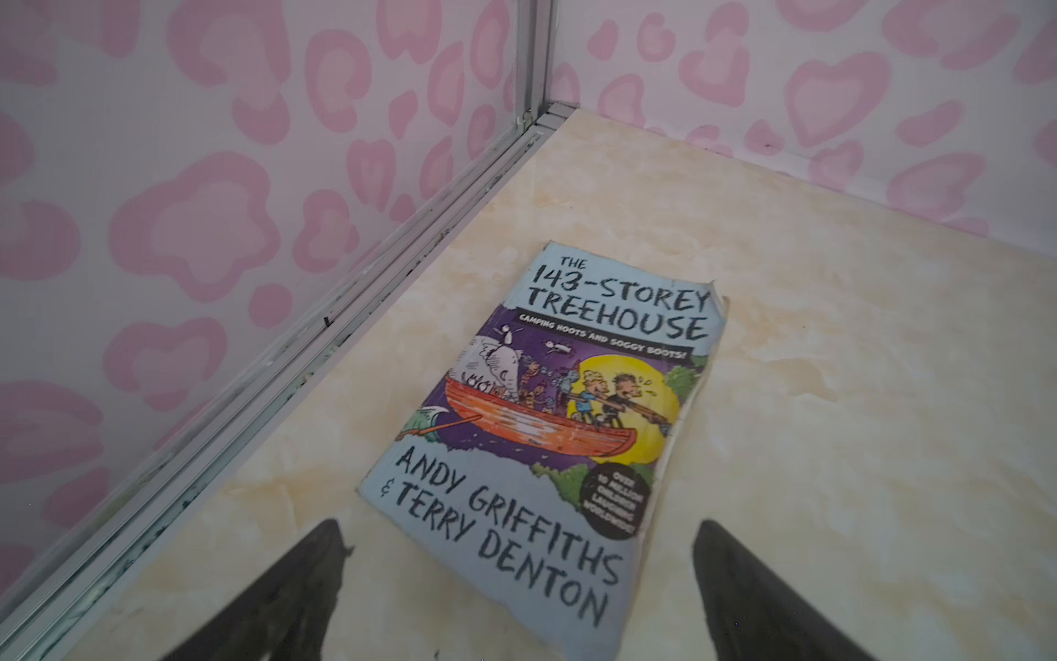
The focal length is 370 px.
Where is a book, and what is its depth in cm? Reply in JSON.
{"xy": [519, 473], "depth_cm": 17.5}
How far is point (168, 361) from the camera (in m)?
0.23
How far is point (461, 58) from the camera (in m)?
0.35
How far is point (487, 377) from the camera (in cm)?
20.7
